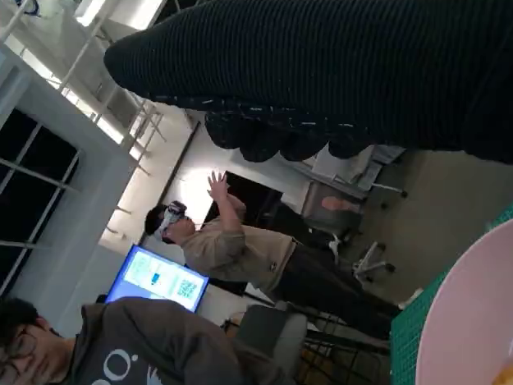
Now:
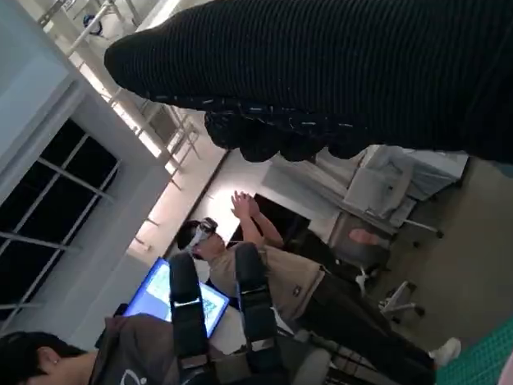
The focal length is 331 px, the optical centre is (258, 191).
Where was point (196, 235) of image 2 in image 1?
[165, 219]
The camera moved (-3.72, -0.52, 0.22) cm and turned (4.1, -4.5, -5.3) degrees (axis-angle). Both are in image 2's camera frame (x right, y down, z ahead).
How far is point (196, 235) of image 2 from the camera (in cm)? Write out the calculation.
Same point in image 1: (165, 219)
Lens distortion: small
Corrected for the turn = (165, 219) rotated by (-4.1, 4.5, 5.3) degrees = (189, 235)
Shift in x = 189 - 196 = -7 px, too small to triangulate
Depth ≈ 163.6 cm
